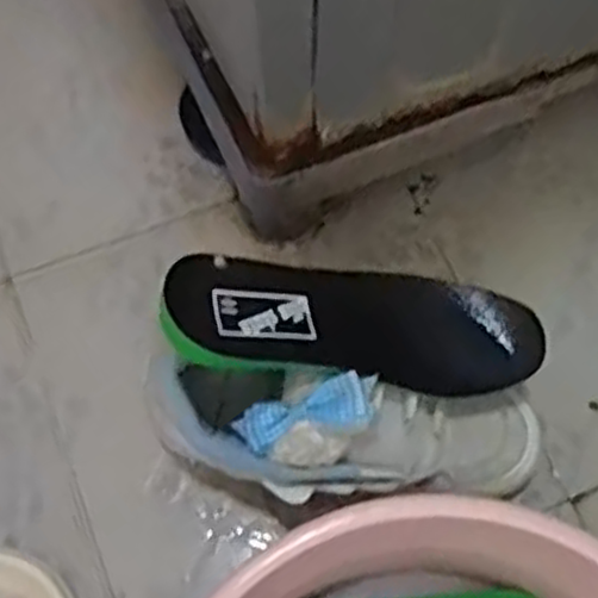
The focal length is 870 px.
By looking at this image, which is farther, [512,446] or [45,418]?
[45,418]

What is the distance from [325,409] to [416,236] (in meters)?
0.225

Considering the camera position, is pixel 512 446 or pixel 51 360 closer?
pixel 512 446

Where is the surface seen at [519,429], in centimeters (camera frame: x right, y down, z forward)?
(14.3, 8.4, 54.9)

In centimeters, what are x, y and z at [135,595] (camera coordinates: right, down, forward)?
(-10.5, 19.1, 55.8)

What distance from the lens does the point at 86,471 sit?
596 millimetres

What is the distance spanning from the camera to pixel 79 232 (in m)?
0.659

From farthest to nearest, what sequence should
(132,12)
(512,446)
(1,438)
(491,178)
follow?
(132,12) → (491,178) → (1,438) → (512,446)

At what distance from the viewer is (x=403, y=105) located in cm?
57.4

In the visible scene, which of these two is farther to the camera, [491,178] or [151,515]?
[491,178]

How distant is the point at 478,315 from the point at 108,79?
0.404m

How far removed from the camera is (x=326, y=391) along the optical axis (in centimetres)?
47.6

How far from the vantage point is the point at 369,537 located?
1.480 feet

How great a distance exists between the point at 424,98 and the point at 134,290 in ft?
0.806

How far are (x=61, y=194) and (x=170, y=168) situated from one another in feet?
0.281

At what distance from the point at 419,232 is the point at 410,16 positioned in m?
0.206

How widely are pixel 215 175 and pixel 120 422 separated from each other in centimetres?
19.7

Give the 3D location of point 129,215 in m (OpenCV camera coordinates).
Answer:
(-0.127, -0.063, 0.663)

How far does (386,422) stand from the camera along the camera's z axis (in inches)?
20.56

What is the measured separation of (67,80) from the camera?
0.753m

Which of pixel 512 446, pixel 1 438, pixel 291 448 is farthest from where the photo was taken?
pixel 1 438

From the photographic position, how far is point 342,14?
467mm

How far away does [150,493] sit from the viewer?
0.589 meters
